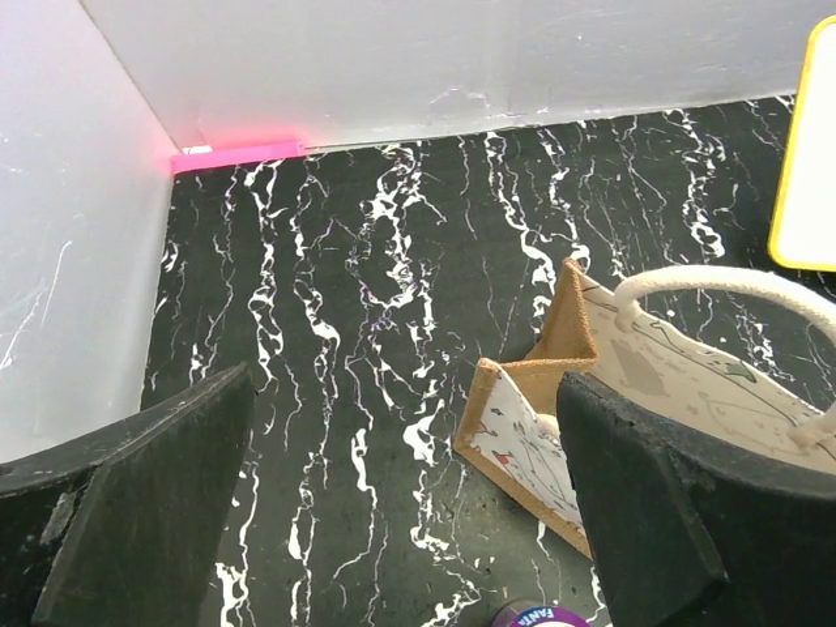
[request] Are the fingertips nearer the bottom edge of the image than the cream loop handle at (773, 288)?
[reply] yes
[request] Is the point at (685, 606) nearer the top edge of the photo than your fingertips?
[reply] no
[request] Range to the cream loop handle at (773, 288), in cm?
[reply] 20.5
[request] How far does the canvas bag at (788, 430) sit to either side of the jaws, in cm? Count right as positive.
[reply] 22.7
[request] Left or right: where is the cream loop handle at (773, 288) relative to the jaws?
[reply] right
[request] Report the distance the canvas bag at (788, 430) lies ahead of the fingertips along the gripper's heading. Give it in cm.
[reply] 6.2
